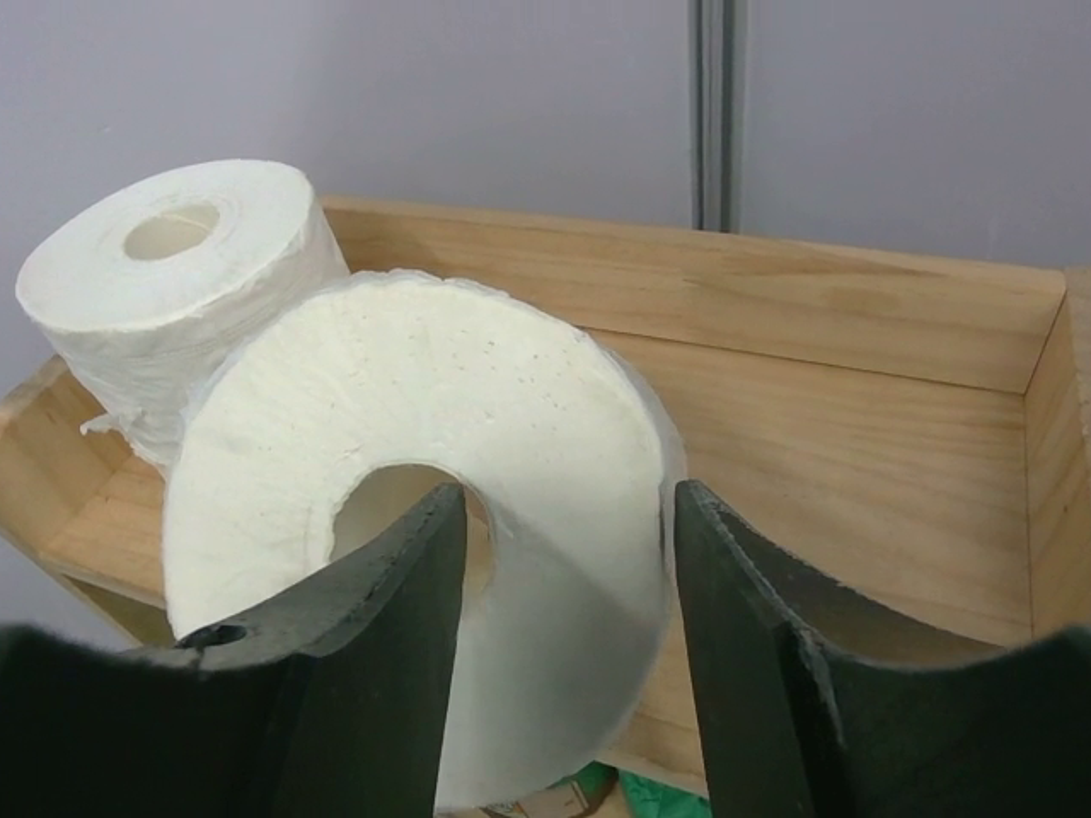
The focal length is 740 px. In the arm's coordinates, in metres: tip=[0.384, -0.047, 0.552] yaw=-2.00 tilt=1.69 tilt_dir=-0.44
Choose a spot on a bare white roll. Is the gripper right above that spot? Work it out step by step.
Bare white roll: at (202, 247)
Spot straight below the gripper: (572, 498)
Offset right in the picture: about -0.137 m
Offset up in the picture: about 0.133 m
Picture right, in the arm's axes = (cos(yaw), sin(yaw)) = (cos(-2.00), sin(-2.00)) = (-0.416, -0.909)
Picture up, in the arm's axes = (-sin(yaw), cos(yaw)) = (0.909, -0.416)
Move = offset right * picture right + offset up * picture up = -0.137 * (-0.416, -0.909) + 0.133 * (0.909, -0.416) = (0.178, 0.069) m
New position = tip + move = (0.384, -0.047) + (0.178, 0.069) = (0.562, 0.022) m
Distance to move = sqrt(0.178^2 + 0.069^2) = 0.191 m
Lined up (within 0.02 m)? 0.191 >= 0.02, so no
